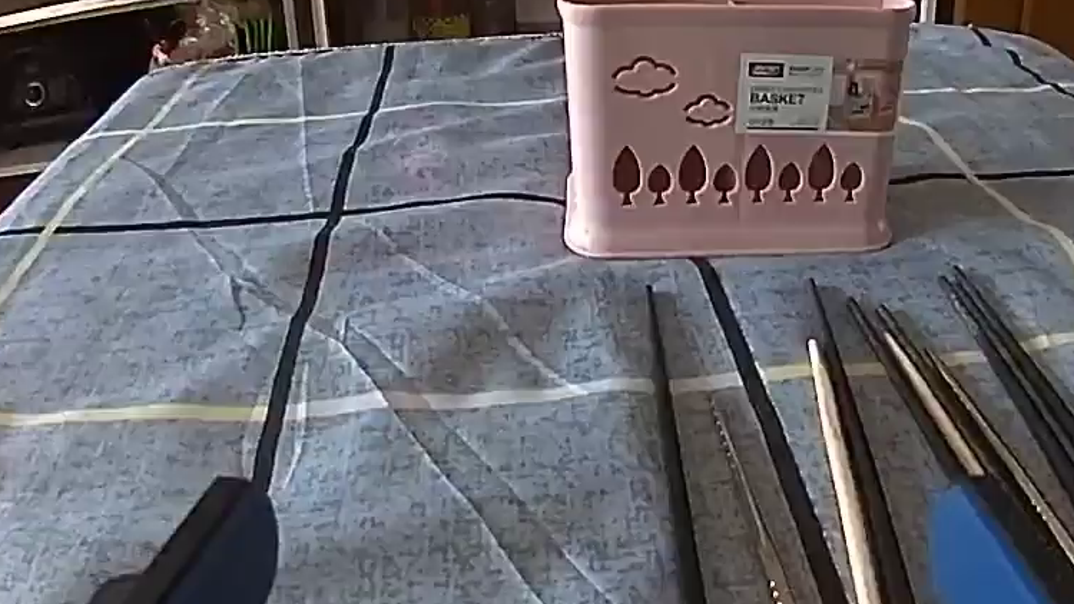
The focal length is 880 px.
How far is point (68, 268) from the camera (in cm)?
36.8
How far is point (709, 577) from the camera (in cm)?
22.1
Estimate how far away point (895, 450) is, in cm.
26.2
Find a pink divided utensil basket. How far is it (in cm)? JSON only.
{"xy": [735, 42], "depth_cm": 34.0}
